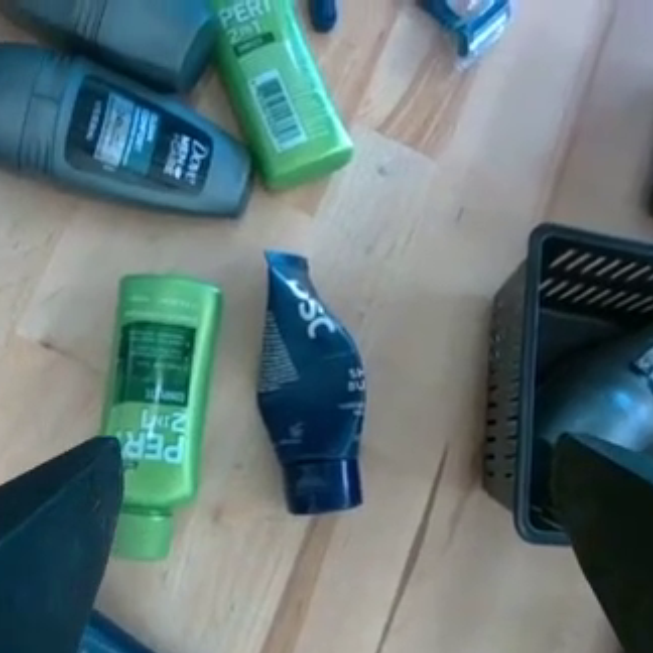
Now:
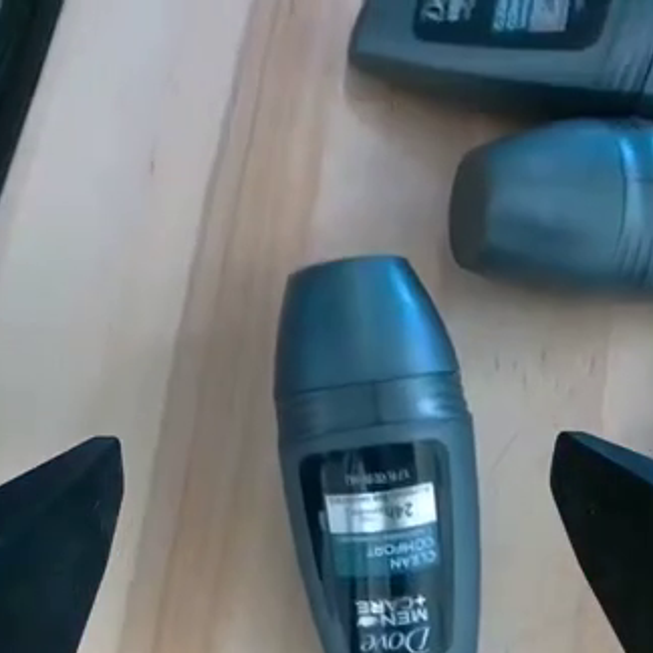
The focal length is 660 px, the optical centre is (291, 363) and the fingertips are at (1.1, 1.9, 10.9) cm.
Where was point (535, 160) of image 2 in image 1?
out of view
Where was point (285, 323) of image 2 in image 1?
out of view
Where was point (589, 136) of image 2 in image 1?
[24, 56]
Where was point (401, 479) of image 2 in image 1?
out of view
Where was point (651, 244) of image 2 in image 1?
[46, 144]
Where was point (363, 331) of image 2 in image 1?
out of view
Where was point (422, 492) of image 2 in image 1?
out of view
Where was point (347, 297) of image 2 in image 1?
out of view
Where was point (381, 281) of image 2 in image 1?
out of view
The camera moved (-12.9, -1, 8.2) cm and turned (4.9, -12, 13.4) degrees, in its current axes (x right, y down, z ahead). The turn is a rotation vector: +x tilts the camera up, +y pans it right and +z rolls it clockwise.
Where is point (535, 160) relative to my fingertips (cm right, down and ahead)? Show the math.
Same point in image 1: out of view, so can't triangulate
Depth by eye ≈ 15.3 cm
Right of the camera = (x − centre x) × depth ÷ focal length = (535 − 291) × 15.3 ÷ 660 = 5.7 cm
Down from the camera = (y − centre y) × depth ÷ focal length = (160 − 363) × 15.3 ÷ 660 = -4.7 cm
From the fingertips = (right, down, depth) − fingertips = (5.7, -4.7, 15.3) − (1.1, 1.9, 10.9) = (4.6, -6.6, 4.4) cm
If I closed now, would that point be between the fingertips? no
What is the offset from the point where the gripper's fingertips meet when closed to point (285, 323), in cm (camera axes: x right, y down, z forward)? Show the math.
Same point in image 1: out of view, so can't triangulate
Depth by eye ≈ 15.5 cm
Right of the camera = (x − centre x) × depth ÷ focal length = (285 − 291) × 15.5 ÷ 660 = -0.1 cm
Down from the camera = (y − centre y) × depth ÷ focal length = (323 − 363) × 15.5 ÷ 660 = -0.9 cm
From the fingertips = (right, down, depth) − fingertips = (-0.1, -0.9, 15.5) − (1.1, 1.9, 10.9) = (-1.2, -2.8, 4.6) cm
If I closed now, would that point be between the fingertips? no
